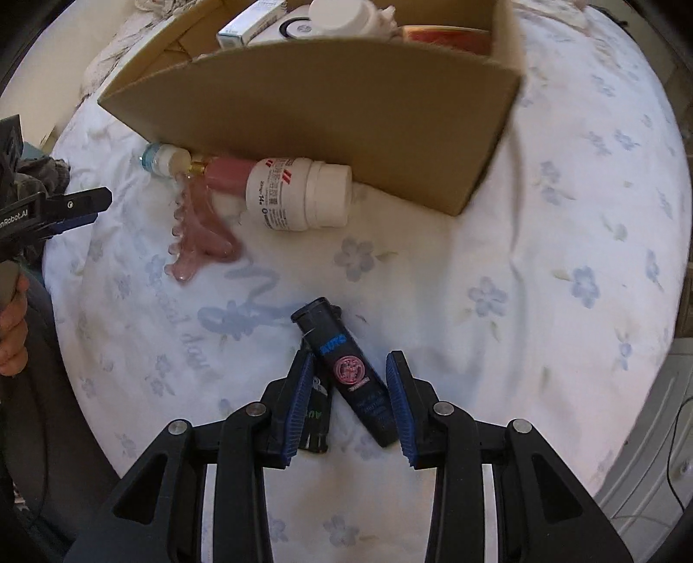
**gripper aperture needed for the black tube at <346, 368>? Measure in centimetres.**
1.8 centimetres

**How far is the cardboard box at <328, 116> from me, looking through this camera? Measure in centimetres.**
8.5 centimetres

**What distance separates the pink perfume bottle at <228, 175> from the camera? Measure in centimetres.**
14.5 centimetres

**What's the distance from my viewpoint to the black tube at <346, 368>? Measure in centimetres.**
11.2 centimetres

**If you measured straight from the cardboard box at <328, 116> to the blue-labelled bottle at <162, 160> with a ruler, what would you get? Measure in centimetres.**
15.8 centimetres

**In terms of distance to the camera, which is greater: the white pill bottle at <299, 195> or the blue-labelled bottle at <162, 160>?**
the blue-labelled bottle

